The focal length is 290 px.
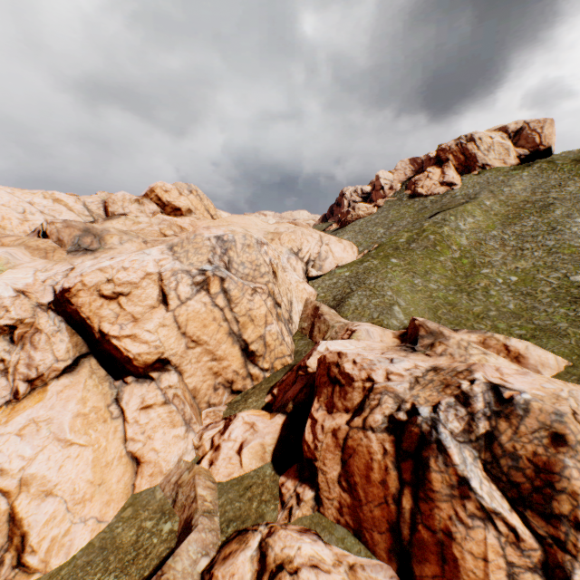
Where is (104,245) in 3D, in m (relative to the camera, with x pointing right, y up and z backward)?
(-19.66, 4.76, -30.77)

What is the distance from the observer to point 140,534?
1590cm

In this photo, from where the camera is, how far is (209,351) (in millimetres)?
25016

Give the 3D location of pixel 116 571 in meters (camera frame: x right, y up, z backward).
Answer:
(-8.50, -13.79, -14.21)

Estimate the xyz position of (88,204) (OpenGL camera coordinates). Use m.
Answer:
(-29.90, 12.70, -43.00)

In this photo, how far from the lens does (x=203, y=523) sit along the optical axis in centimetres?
1501

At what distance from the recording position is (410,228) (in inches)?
2069

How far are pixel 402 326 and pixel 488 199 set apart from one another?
45.1 metres

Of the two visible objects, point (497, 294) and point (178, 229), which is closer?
point (497, 294)

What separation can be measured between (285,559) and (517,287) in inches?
1455

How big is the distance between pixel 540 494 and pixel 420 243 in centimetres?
4107

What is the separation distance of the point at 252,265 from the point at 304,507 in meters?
20.3

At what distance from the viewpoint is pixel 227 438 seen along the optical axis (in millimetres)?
20594

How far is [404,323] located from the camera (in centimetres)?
3134

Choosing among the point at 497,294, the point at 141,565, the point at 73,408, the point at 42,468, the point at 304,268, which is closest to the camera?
the point at 141,565

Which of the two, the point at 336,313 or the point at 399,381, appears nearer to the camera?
the point at 399,381

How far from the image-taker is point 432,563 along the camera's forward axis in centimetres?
1109

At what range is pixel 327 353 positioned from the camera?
19.9m

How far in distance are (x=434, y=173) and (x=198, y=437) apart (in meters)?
85.9

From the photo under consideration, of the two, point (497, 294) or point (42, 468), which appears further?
point (497, 294)

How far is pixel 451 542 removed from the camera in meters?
10.9

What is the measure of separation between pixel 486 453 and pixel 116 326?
23549mm

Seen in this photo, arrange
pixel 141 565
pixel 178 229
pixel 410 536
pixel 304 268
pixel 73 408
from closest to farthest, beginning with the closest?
pixel 410 536 < pixel 141 565 < pixel 73 408 < pixel 178 229 < pixel 304 268
